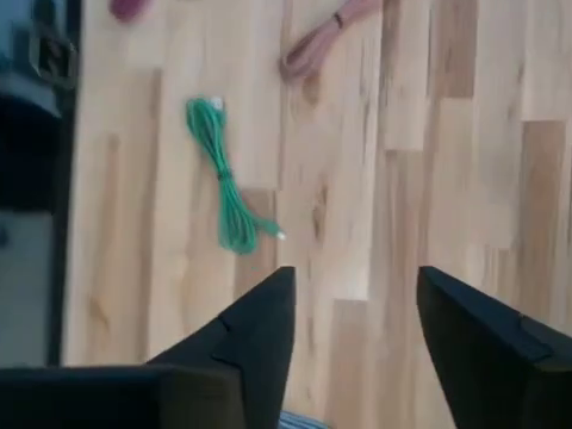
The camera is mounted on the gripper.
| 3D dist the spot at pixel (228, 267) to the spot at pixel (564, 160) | 33 cm |
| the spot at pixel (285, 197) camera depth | 38 cm |
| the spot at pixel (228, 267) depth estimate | 40 cm |
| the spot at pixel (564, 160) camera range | 33 cm |
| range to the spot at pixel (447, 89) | 35 cm |
